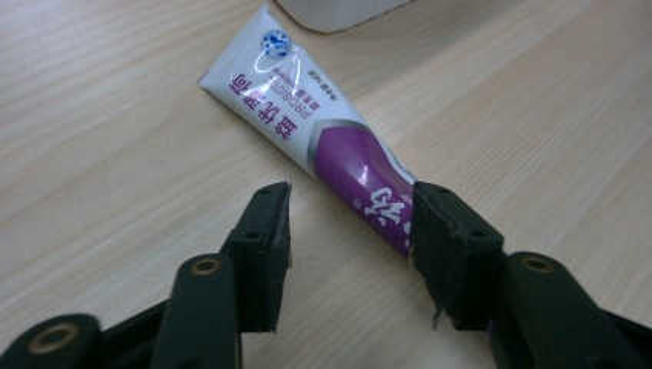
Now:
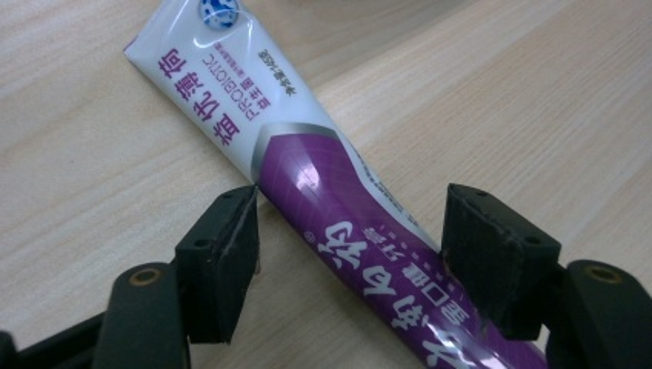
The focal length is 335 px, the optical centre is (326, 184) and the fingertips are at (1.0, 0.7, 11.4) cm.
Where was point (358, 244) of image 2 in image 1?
[398, 204]
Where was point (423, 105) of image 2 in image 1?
[435, 114]
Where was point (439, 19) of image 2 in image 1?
[441, 49]
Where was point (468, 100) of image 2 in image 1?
[472, 109]
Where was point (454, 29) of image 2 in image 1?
[454, 57]
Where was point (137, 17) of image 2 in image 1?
[207, 58]
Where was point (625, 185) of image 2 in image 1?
[619, 172]
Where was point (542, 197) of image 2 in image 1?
[547, 184]
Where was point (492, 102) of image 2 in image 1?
[493, 109]
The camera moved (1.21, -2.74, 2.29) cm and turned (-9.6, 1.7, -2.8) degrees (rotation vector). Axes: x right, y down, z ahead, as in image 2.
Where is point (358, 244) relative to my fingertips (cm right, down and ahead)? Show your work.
In image 1: (398, 204)
Lens distortion: small
Without the rotation = (398, 204) rotated by (9.6, -1.7, 2.8) degrees = (388, 151)
Disparity in y = 151 - 244 = -93 px
Pixels from centre = 151 - 184 = -33 px
Depth = (focal length × move down - pixels from centre × move ahead) / disparity = (335 × (-2.74) - (-33) × 2.29) / (-93) = (-917.9 - (-75.57)) / (-93) = -842.33 / (-93) = 9.1 cm
Right of the camera = (x - centre x) × depth / focal length = (358 - 326) × 9.1 / 335 = 0.9 cm
Down from the camera = (y - centre y) × depth / focal length = (244 - 184) × 9.1 / 335 = 1.6 cm
Offset = (right, down, depth) - fingertips = (0.9, 1.6, 9.1) - (1.0, 0.7, 11.4) = (-0.1, 0.9, -2.3) cm
Is that point where the fingertips would close? yes
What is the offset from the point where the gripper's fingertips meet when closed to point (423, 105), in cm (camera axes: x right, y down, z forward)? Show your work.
In image 1: (435, 114)
Lens distortion: small
Without the rotation = (435, 114) rotated by (9.6, -1.7, 2.8) degrees = (434, 59)
Disparity in y = 59 - 105 = -46 px
Pixels from centre = 59 - 184 = -125 px
Depth = (focal length × move down - pixels from centre × move ahead) / disparity = (335 × (-2.74) - (-125) × 2.29) / (-46) = (-917.9 - (-286.25)) / (-46) = -631.65 / (-46) = 13.7 cm
Right of the camera = (x - centre x) × depth / focal length = (423 - 326) × 13.7 / 335 = 4.0 cm
Down from the camera = (y - centre y) × depth / focal length = (105 - 184) × 13.7 / 335 = -3.2 cm
Offset = (right, down, depth) - fingertips = (4.0, -3.2, 13.7) - (1.0, 0.7, 11.4) = (3.0, -3.9, 2.3) cm
Is that point where the fingertips would close? no
